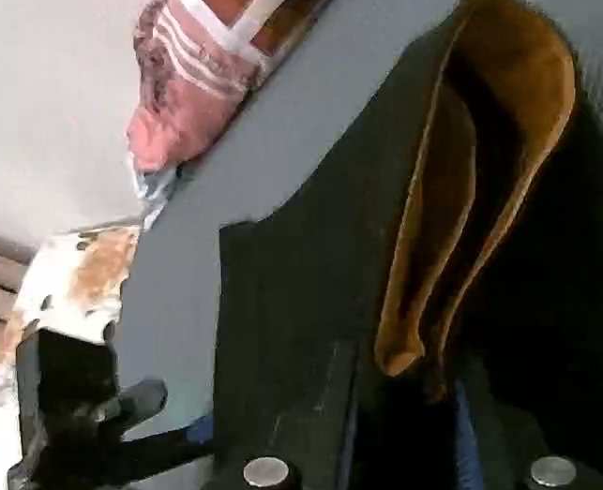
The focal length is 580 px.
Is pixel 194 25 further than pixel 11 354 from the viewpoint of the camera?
No

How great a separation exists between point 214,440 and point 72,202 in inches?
35.80

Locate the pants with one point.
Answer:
[315, 289]

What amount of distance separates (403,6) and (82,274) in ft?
3.054

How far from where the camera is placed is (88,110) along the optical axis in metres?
0.935

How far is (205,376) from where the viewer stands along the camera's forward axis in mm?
503

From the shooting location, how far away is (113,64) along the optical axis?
852 mm

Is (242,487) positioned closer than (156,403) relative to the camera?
Yes

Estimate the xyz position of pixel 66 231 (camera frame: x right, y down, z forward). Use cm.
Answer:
(-53.2, -2.4, 123.2)

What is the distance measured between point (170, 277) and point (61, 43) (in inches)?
16.37

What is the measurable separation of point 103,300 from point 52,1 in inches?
21.48

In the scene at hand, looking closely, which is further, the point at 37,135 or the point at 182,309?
the point at 37,135

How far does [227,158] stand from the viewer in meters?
0.668

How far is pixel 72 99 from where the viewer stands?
916 mm

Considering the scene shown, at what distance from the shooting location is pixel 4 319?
1.273m

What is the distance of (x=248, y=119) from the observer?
2.118 feet

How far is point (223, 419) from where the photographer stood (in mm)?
367

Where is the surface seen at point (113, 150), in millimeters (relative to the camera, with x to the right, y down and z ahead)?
(-346, -166, 1012)
